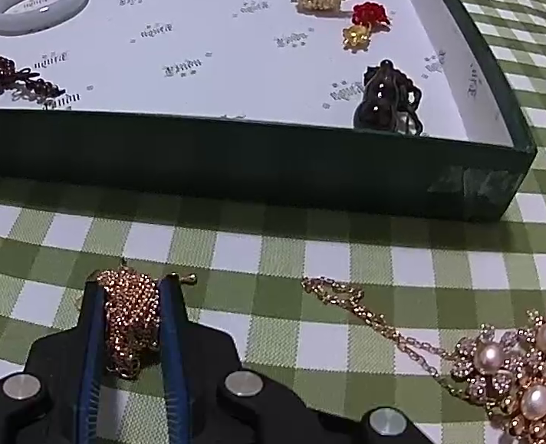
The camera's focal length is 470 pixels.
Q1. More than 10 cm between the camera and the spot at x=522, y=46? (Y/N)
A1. Y

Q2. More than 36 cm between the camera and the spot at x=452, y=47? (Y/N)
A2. N

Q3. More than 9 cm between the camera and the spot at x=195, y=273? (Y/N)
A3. Y

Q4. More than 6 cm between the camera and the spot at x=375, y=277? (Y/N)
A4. Y

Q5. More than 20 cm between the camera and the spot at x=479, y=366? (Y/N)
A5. N

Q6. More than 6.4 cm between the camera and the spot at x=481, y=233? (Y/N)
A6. Y

